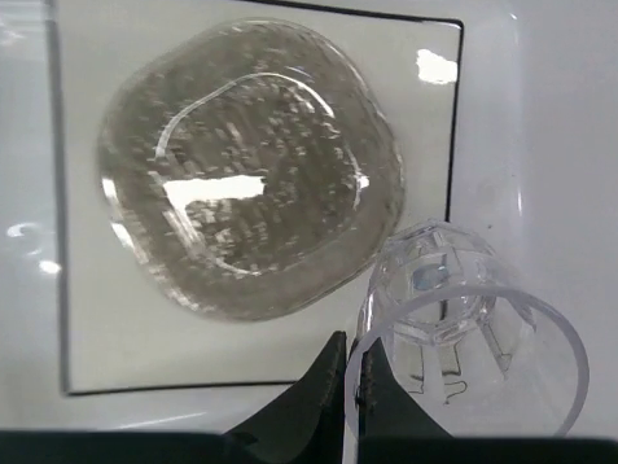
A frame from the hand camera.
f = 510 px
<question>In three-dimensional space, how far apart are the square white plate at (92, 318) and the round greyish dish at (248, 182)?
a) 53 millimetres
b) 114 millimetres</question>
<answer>b)</answer>
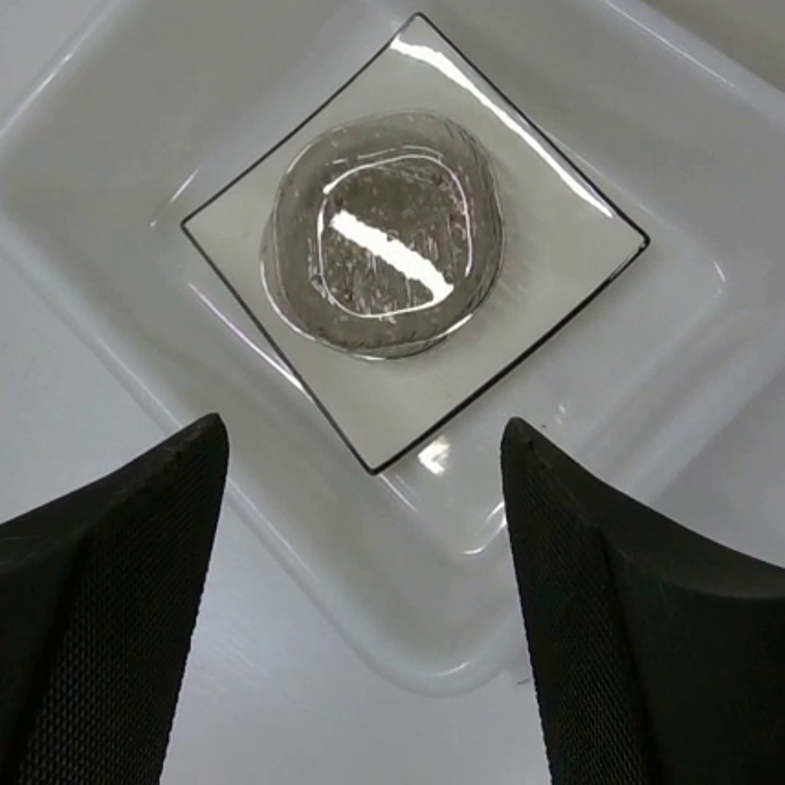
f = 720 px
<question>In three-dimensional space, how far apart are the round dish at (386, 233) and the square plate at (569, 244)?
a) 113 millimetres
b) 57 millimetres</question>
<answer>a)</answer>
